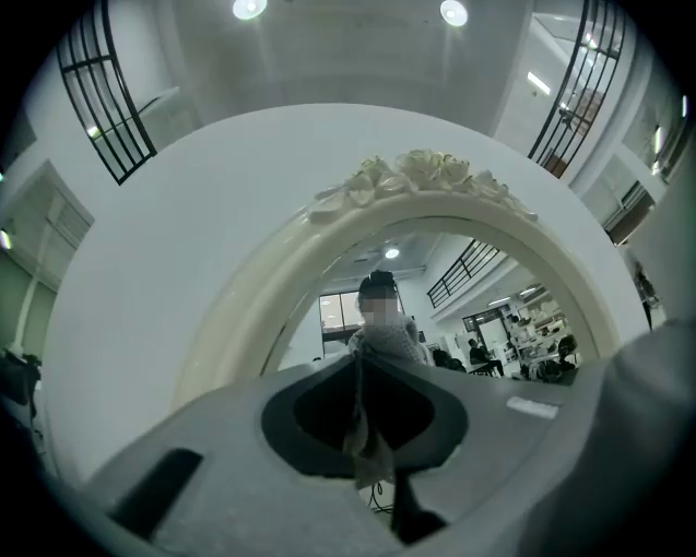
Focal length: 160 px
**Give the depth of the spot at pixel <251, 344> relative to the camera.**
Approximately 9.3 cm

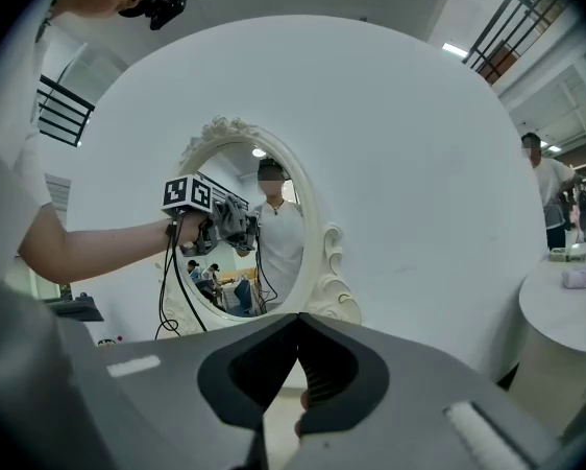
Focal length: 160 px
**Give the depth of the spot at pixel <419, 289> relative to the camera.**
Approximately 36.1 cm

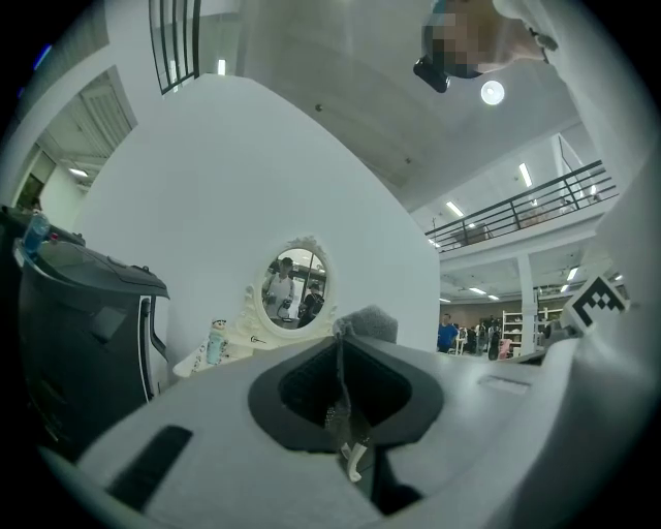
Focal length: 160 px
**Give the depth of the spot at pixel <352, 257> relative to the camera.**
Approximately 128.5 cm

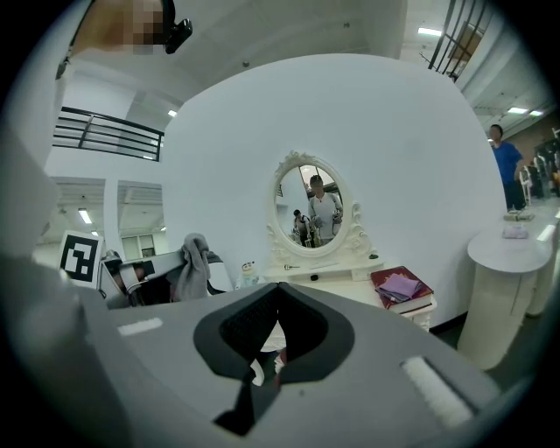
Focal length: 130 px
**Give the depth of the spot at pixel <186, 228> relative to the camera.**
Approximately 143.0 cm

